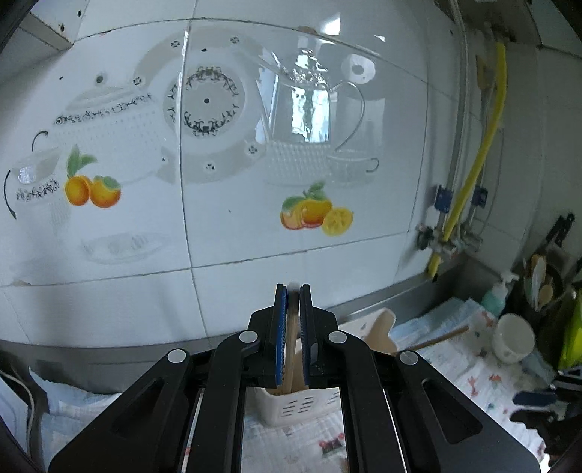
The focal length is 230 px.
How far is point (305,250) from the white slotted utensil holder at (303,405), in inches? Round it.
7 inches.

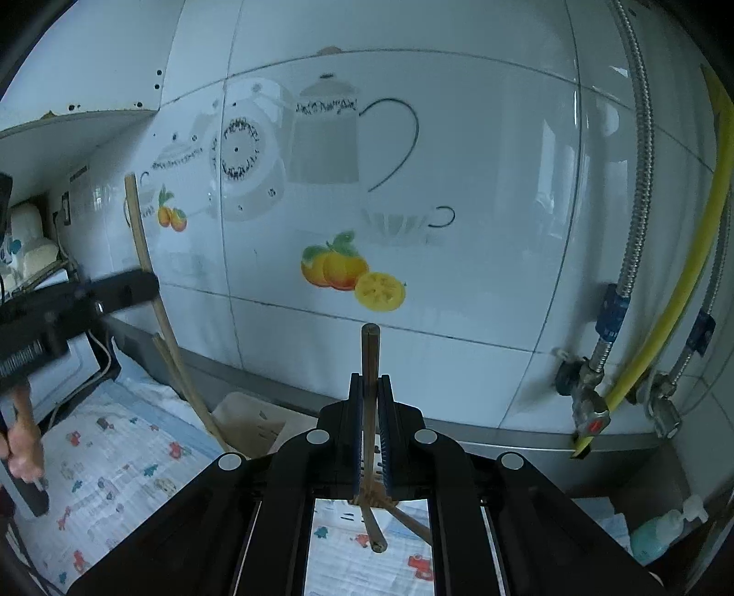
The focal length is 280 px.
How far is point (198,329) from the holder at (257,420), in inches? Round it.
6 inches.

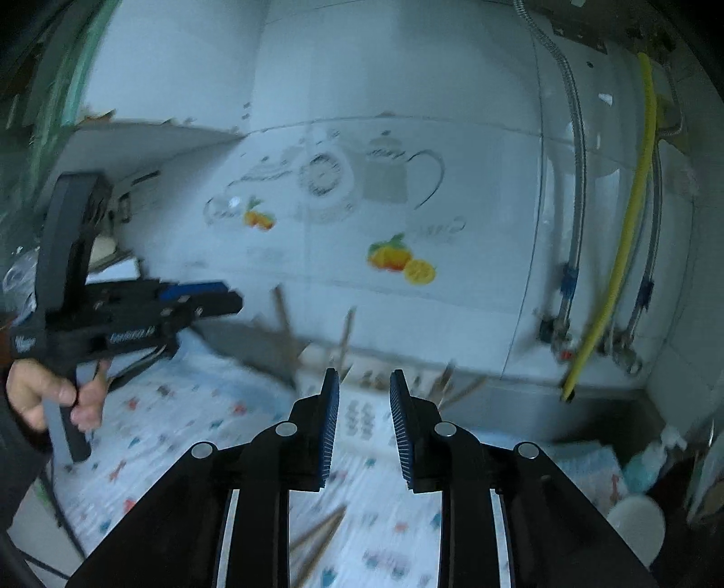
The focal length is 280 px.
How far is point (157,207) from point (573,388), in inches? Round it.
36 inches.

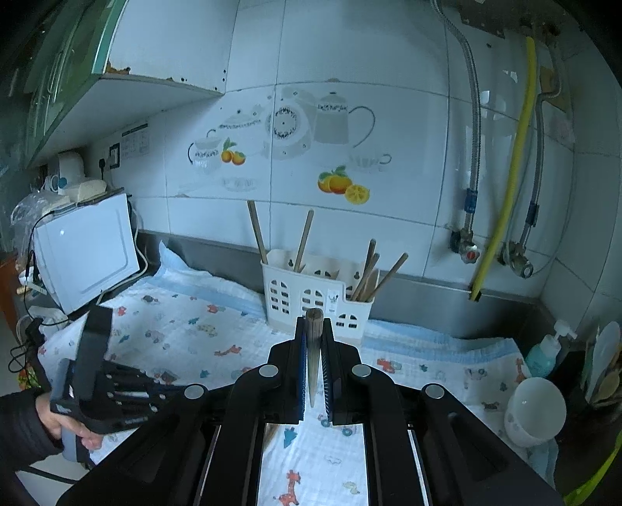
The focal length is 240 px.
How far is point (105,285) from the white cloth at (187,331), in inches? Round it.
13 inches.

